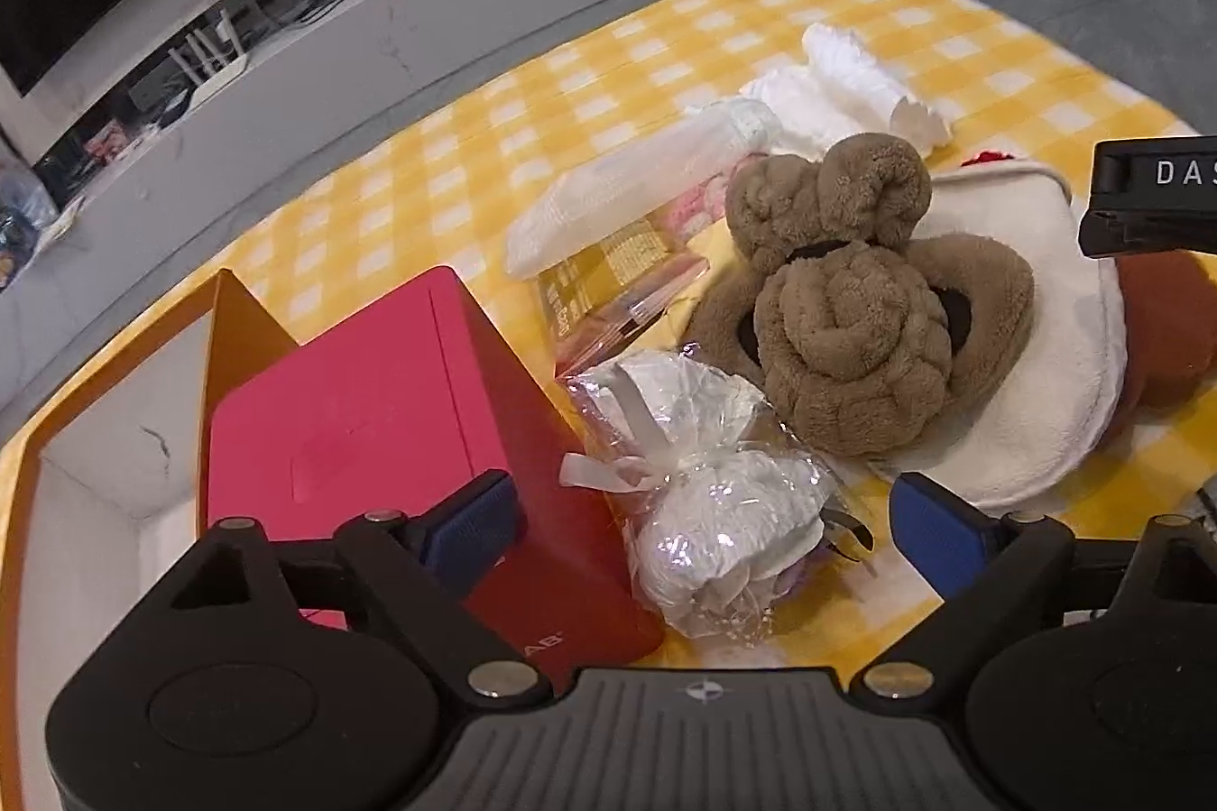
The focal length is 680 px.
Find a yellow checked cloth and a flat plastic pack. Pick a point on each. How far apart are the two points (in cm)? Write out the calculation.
Yellow checked cloth: at (1015, 46), depth ≈ 40.7 cm
Flat plastic pack: at (629, 190), depth ≈ 31.1 cm
Gap in the image plane ≈ 28.3 cm
Depth gap = 40.7 - 31.1 = 9.6 cm
Distance = √(gap in the image plane² + depth gap²) = √(28.3² + 9.6²) = 29.9 cm
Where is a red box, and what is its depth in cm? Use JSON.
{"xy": [384, 425], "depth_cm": 17.6}
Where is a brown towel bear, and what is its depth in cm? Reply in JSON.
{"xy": [843, 298], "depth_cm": 22.6}
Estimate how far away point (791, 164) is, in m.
0.25
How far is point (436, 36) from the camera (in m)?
1.44
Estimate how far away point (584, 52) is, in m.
0.53
